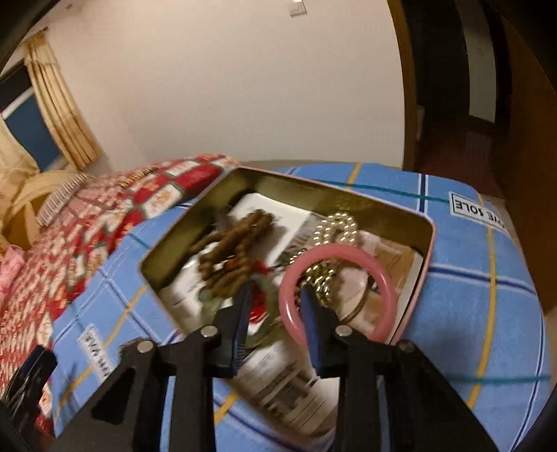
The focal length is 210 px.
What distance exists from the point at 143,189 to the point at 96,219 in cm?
17.8

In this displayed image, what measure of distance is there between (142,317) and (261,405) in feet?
0.51

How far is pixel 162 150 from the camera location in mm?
1739

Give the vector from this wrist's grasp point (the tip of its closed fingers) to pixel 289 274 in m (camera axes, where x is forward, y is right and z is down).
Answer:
(0.008, 0.010, -0.013)

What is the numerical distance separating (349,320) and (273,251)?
3.57 inches

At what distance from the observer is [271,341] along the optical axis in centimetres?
14.0

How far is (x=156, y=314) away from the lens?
0.603ft

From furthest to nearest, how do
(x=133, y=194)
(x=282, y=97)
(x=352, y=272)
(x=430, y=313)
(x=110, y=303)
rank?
(x=282, y=97)
(x=133, y=194)
(x=110, y=303)
(x=352, y=272)
(x=430, y=313)

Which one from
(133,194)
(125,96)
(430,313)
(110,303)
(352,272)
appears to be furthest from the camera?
(125,96)

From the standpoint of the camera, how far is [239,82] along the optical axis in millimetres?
1009

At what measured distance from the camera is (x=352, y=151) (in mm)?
1117

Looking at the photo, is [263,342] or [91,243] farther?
[91,243]

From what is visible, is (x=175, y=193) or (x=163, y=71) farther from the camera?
(x=163, y=71)

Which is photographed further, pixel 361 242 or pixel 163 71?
pixel 163 71

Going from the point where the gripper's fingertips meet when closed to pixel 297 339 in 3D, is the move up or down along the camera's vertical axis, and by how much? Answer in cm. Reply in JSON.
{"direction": "down", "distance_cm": 2.5}

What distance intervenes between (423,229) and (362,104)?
1071 mm

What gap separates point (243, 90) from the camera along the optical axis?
1.05m

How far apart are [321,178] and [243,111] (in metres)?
1.21

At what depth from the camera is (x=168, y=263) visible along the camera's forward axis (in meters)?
0.19

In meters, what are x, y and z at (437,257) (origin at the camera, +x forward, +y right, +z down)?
(0.134, 0.133, 0.016)

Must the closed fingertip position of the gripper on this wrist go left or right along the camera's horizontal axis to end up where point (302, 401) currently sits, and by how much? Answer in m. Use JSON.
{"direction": "right", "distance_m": 0.018}

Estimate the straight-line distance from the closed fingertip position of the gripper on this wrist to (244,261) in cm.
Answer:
3.8

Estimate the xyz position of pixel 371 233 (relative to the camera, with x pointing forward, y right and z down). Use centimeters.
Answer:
(16.8, 8.5, -0.3)

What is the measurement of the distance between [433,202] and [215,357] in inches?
8.50

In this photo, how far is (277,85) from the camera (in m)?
0.96

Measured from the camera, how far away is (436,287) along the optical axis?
4.78 inches

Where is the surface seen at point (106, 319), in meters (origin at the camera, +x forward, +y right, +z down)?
(0.190, -0.205, 0.102)
